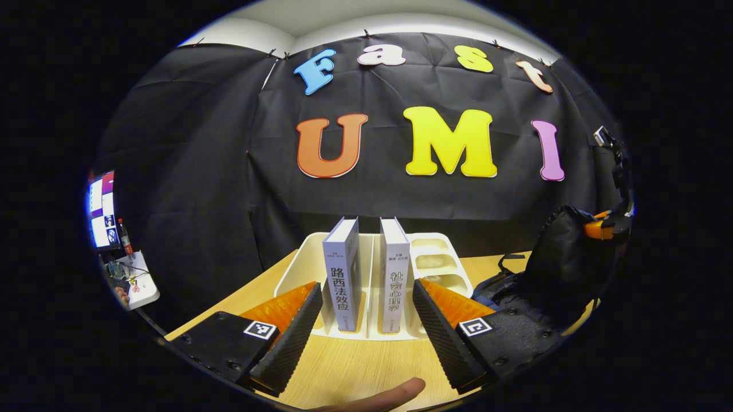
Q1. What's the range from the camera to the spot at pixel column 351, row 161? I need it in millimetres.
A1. The depth is 633 millimetres.

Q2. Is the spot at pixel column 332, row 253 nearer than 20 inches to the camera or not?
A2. Yep.

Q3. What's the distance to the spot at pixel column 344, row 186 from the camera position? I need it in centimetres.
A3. It's about 64.8 centimetres away.

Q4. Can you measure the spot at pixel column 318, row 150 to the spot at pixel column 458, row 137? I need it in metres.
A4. 0.525 metres or so.

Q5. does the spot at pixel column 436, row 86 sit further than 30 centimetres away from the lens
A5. Yep.

